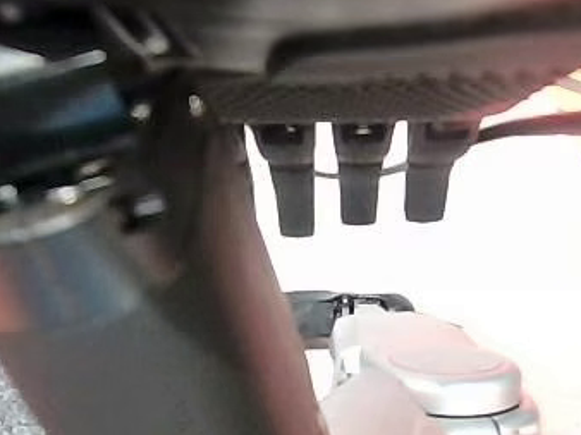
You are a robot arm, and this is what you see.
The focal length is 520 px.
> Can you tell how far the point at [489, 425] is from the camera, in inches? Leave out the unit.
8.8
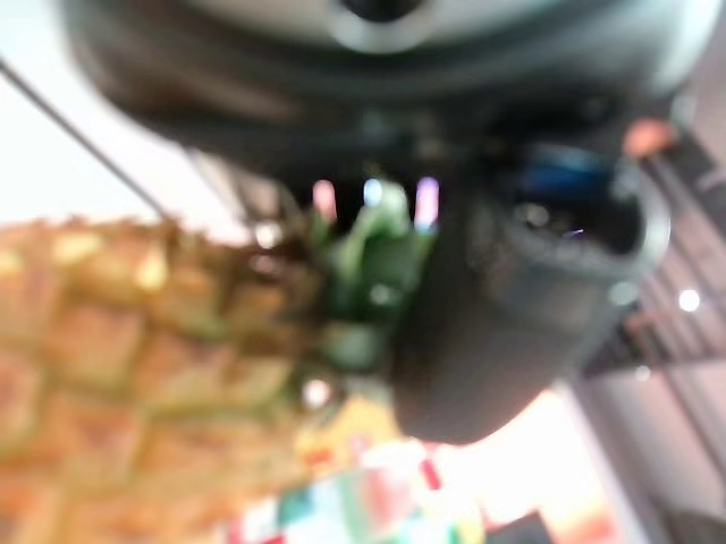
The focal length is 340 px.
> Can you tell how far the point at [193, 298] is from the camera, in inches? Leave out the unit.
3.4
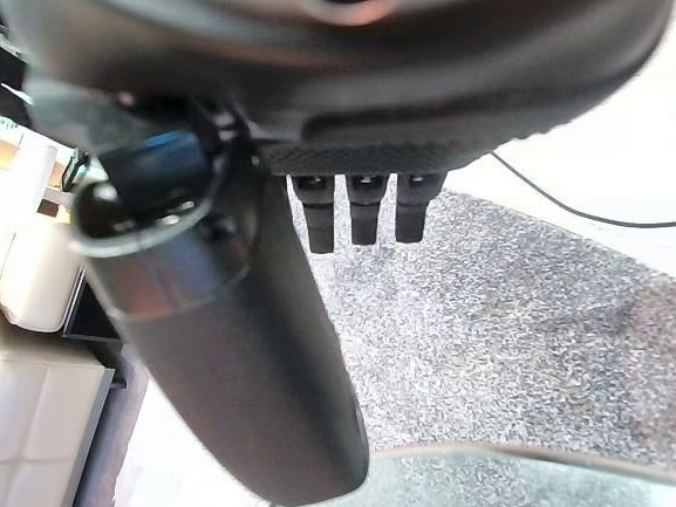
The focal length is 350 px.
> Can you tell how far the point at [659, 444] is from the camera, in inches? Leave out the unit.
11.0
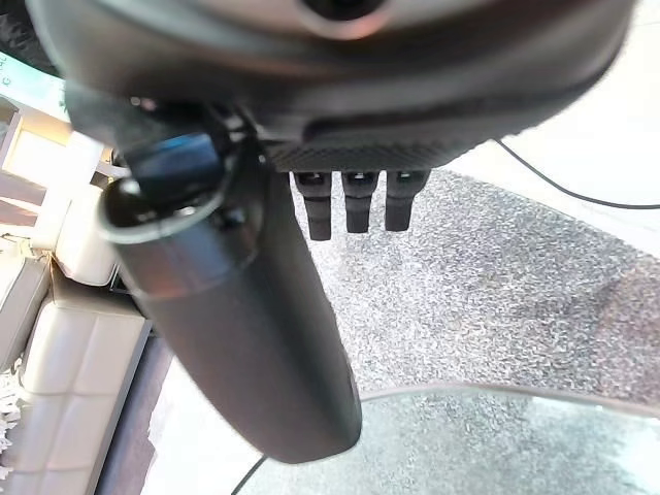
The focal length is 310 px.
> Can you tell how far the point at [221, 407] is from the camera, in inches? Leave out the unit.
3.0
